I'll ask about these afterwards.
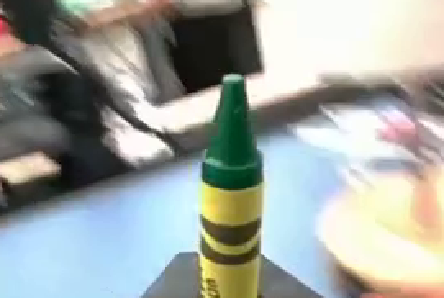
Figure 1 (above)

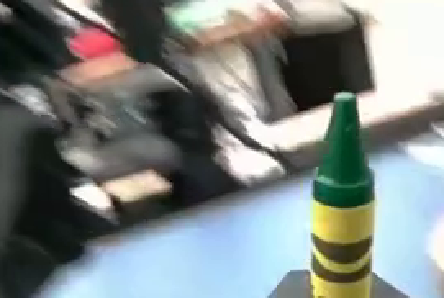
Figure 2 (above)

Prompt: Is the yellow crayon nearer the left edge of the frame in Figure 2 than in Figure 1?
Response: No.

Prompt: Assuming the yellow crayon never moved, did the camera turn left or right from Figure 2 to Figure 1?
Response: Right.

